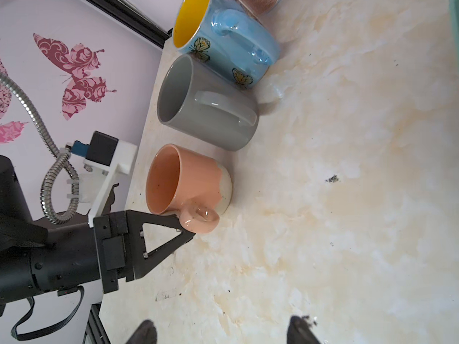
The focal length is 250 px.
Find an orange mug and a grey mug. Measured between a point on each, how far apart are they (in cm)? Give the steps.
Orange mug: at (194, 185), depth ≈ 29.0 cm
Grey mug: at (208, 108), depth ≈ 28.5 cm
Gap in the image plane ≈ 8.4 cm
Depth gap = 29.0 - 28.5 = 0.5 cm
Straight-line distance = √(gap in the image plane² + depth gap²) = √(8.4² + 0.5²) = 8.4 cm
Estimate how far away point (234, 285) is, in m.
0.319
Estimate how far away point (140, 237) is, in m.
0.258
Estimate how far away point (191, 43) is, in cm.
28.9
